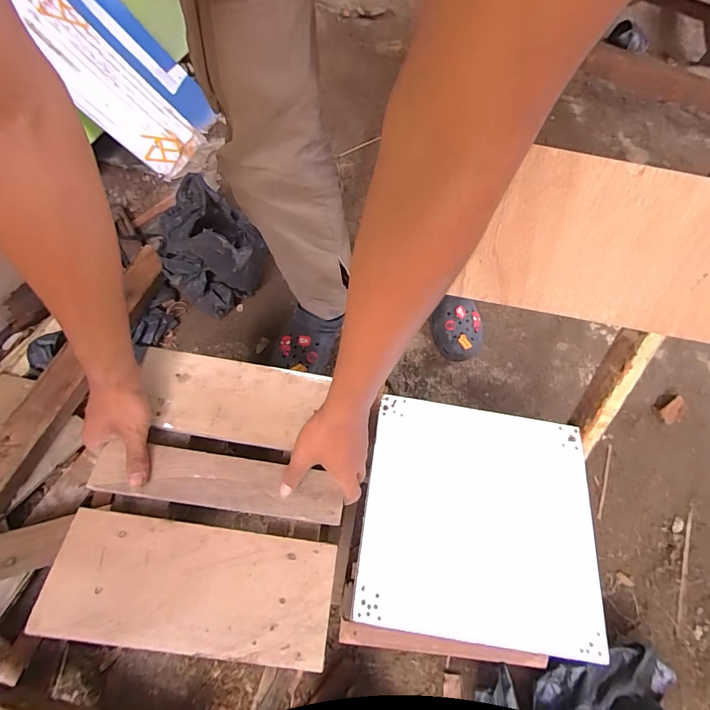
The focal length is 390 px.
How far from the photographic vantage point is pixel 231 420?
0.474 m

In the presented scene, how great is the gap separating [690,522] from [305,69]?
0.976 m

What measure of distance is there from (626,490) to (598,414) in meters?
0.341

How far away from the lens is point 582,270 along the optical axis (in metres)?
0.406

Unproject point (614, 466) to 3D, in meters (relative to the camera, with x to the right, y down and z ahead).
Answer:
(0.505, 0.216, 0.759)

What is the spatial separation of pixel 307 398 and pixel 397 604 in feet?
0.860

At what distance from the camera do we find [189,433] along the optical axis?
1.536ft

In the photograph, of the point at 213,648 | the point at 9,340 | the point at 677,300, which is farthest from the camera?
the point at 9,340

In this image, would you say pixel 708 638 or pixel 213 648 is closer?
pixel 213 648

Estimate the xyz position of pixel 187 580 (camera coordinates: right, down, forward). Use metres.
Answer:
(-0.169, 0.228, 0.395)

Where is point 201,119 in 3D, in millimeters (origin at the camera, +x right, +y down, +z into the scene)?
(-406, -626, 1037)

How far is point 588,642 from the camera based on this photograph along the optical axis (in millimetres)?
446

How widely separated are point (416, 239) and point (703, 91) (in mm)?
1425

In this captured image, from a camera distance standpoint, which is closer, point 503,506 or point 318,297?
point 503,506

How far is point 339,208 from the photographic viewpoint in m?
0.582

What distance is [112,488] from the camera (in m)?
0.429

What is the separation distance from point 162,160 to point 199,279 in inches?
15.74

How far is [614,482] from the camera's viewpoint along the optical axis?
29.33 inches

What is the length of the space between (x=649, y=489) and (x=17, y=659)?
1.074m

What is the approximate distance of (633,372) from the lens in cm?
47.9

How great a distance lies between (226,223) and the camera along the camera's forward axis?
3.035 ft

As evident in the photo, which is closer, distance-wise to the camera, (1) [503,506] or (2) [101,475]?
(2) [101,475]

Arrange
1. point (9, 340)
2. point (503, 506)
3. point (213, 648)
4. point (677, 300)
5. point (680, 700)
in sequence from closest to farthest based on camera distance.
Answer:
point (213, 648) → point (677, 300) → point (503, 506) → point (680, 700) → point (9, 340)
